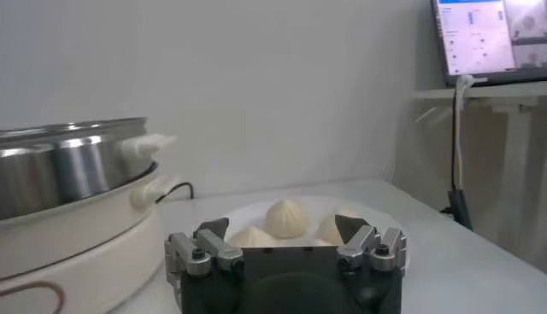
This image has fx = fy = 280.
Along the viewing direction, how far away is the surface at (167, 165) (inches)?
approximately 27.3 in
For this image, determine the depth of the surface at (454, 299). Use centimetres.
approximately 32.1 cm
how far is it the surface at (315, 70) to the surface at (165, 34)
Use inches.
approximately 14.0 in
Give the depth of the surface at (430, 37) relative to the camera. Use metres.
approximately 0.717 m
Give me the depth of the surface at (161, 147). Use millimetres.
approximately 369 mm
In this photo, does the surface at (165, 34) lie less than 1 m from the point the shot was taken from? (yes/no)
yes
